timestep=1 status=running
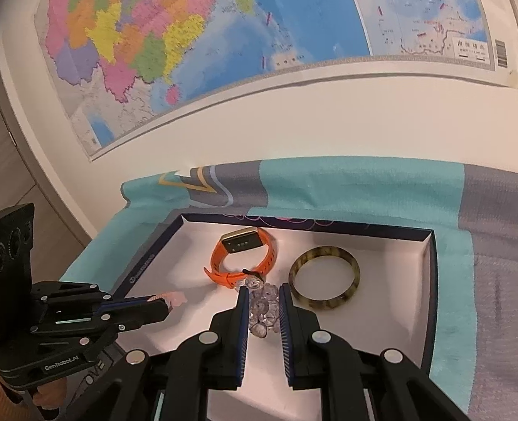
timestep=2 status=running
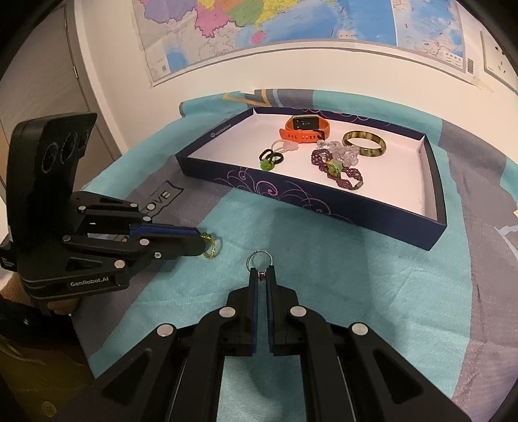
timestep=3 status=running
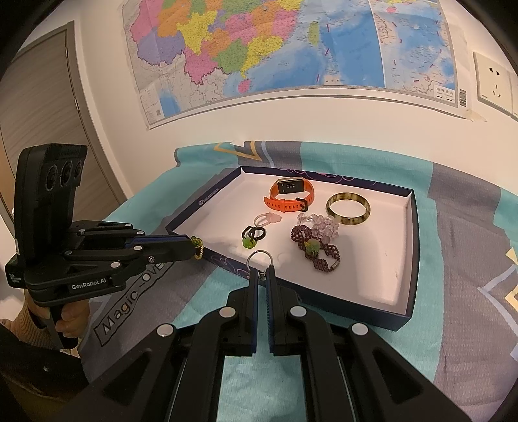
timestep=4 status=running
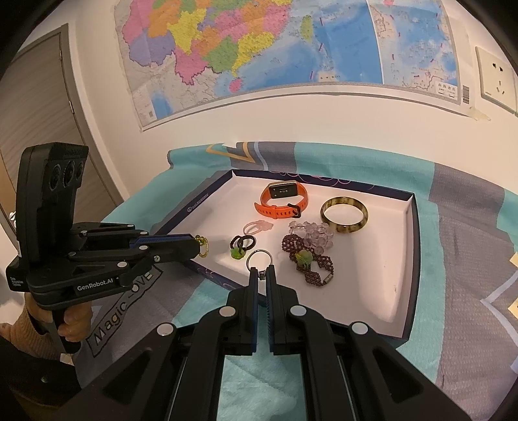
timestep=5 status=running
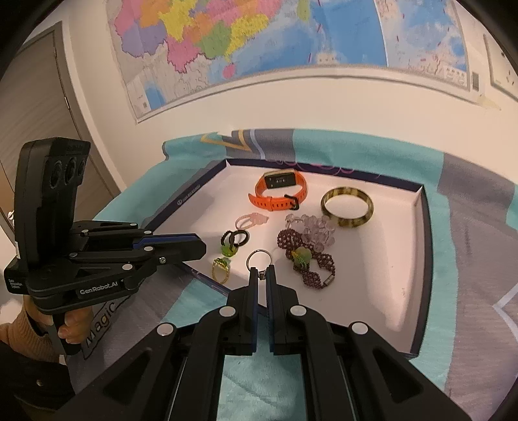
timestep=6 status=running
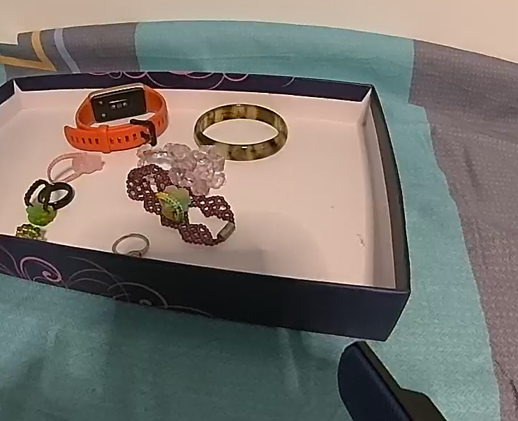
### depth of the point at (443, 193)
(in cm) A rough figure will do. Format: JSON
{"result_cm": 25}

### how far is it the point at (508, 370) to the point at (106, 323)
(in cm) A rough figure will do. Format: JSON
{"result_cm": 18}

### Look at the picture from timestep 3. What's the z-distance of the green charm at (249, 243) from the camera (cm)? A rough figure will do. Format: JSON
{"result_cm": 24}

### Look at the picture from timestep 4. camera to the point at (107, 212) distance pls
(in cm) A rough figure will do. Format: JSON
{"result_cm": 113}

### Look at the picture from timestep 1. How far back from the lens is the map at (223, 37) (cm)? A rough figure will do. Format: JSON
{"result_cm": 23}

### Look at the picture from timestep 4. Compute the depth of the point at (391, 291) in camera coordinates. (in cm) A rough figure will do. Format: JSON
{"result_cm": 15}

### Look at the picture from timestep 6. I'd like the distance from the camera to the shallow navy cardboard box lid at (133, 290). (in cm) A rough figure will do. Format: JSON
{"result_cm": 17}

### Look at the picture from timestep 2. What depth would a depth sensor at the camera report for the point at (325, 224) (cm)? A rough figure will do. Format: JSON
{"result_cm": 16}

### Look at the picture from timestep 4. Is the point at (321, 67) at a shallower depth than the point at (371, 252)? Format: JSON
{"result": false}

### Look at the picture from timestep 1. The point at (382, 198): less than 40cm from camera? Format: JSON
{"result": true}

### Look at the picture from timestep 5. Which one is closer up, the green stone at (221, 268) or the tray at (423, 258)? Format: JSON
{"result": "tray"}

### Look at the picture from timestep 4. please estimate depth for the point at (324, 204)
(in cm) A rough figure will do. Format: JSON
{"result_cm": 25}

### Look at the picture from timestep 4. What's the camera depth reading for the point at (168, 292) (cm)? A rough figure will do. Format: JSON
{"result_cm": 21}

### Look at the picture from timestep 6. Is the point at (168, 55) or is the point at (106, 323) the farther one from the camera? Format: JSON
{"result": "point at (168, 55)"}

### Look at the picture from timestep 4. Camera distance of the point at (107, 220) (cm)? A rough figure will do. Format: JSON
{"result_cm": 40}

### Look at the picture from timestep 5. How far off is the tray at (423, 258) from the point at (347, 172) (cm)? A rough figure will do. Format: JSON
{"result_cm": 14}

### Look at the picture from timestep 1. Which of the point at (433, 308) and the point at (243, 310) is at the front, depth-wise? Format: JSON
{"result": "point at (243, 310)"}

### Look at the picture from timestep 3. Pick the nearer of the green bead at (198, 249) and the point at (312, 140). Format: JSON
{"result": "green bead at (198, 249)"}

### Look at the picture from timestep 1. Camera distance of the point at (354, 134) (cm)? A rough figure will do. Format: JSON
{"result_cm": 24}

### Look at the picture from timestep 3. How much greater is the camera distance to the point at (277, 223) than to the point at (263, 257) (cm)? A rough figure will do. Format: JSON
{"result_cm": 4}

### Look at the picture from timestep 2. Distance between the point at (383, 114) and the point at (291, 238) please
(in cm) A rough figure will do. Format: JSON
{"result_cm": 30}

